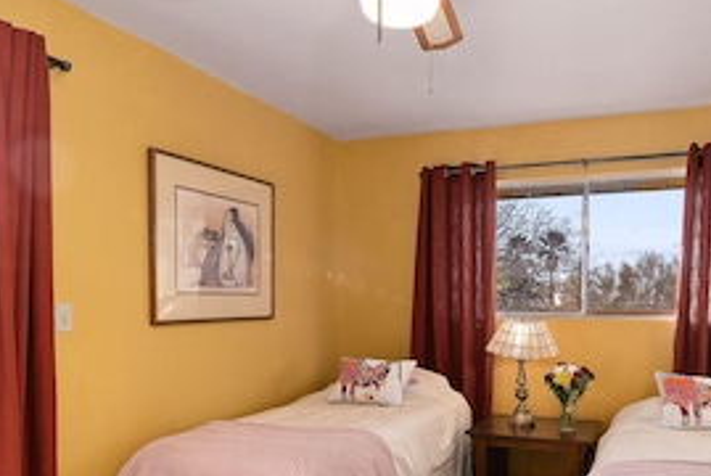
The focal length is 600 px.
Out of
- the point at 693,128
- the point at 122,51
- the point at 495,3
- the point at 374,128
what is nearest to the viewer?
the point at 495,3

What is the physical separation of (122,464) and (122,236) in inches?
37.8

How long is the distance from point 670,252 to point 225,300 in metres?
2.59

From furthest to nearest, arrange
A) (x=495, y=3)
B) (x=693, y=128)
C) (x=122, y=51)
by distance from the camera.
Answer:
(x=693, y=128) → (x=122, y=51) → (x=495, y=3)

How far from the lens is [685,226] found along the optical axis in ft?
10.7

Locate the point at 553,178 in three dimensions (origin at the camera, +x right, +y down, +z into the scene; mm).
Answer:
(1292, -361, 3742)

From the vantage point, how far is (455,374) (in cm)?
380

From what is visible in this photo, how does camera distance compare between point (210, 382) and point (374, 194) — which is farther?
point (374, 194)

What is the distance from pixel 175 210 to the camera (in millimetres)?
2991

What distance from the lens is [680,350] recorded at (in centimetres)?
320

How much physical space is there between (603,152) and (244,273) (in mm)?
2256

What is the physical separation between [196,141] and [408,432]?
5.78ft

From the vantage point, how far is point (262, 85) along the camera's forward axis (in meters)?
3.44

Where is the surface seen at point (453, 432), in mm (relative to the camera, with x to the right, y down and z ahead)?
(566, 1090, 3226)

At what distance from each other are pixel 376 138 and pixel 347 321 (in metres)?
1.31

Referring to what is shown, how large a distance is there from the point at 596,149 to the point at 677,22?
129 cm

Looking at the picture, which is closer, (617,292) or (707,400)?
(707,400)

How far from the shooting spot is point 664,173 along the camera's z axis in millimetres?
3462

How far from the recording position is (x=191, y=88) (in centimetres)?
316

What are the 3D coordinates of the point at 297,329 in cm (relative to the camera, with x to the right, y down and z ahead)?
(-33, 61, 392)

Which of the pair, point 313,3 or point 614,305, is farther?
point 614,305

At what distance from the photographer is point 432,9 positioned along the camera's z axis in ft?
5.24

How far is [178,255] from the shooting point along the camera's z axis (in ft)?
9.81
